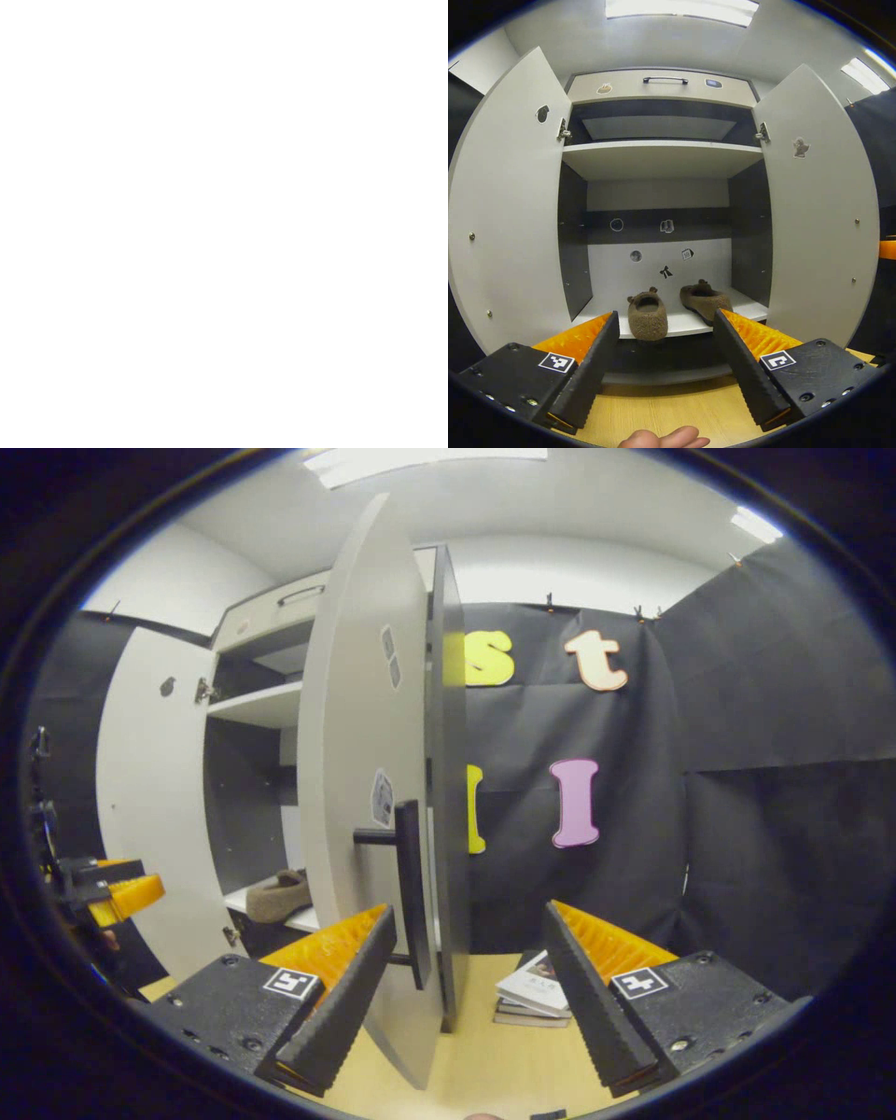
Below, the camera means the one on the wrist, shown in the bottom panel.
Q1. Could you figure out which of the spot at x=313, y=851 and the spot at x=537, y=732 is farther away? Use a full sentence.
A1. Comparing the spot at x=313, y=851 with the spot at x=537, y=732, the object at greater depth is the spot at x=537, y=732.

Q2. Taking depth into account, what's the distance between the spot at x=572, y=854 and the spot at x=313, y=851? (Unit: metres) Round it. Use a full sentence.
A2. distance from the spot at x=572, y=854 to the spot at x=313, y=851 is roughly 0.86 m

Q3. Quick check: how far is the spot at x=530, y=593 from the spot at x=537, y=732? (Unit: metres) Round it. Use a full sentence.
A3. In the real scene, the spot at x=530, y=593 and the spot at x=537, y=732 are separated by 0.62 m, point to point.

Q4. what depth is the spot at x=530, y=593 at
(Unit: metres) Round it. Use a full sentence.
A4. Along the camera's viewing axis, the spot at x=530, y=593 is 0.85 m out.

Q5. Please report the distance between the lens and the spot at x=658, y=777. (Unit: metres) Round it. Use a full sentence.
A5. Looking through the camera, the spot at x=658, y=777 is about 0.75 m away.

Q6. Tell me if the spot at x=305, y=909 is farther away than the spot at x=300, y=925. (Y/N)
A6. Y

